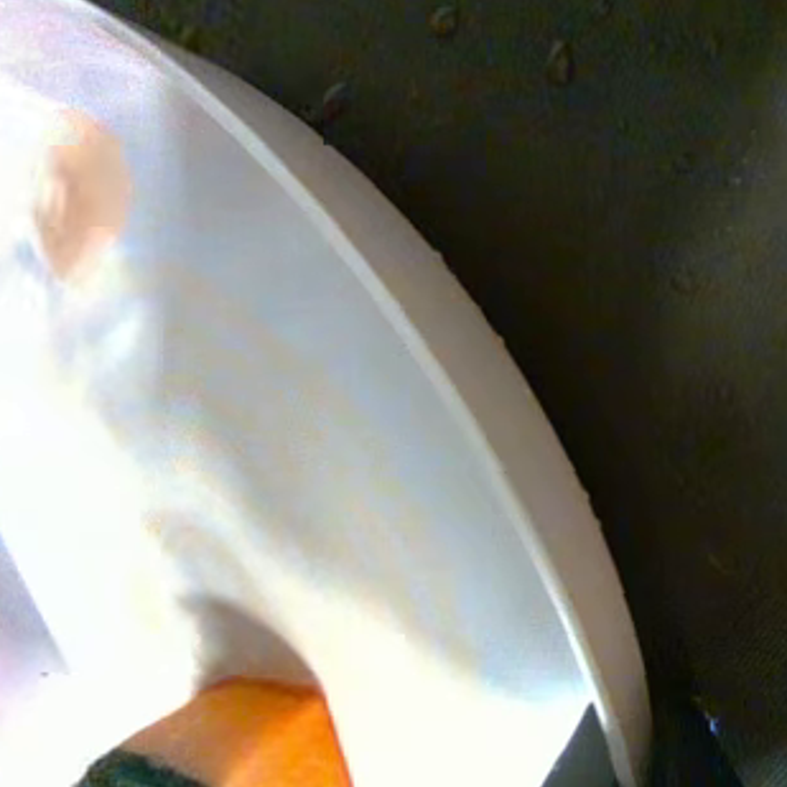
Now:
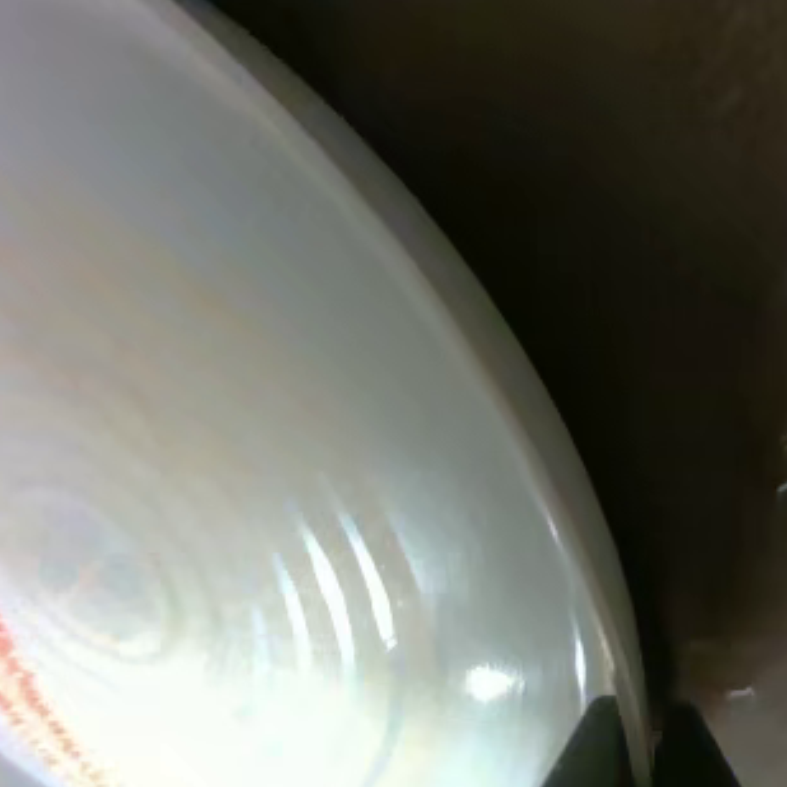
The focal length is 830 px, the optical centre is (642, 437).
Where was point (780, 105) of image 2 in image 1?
moved
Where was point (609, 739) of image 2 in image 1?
on the gripper
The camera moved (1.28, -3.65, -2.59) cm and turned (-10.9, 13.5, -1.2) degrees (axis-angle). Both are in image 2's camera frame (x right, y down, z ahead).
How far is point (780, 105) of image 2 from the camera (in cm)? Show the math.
Match in image 1: it moved, so can't triangulate
Depth ~ 7.2 cm
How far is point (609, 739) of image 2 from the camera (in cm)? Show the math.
Match in image 1: it moves with the camera, so can't triangulate
Depth ~ 8.0 cm
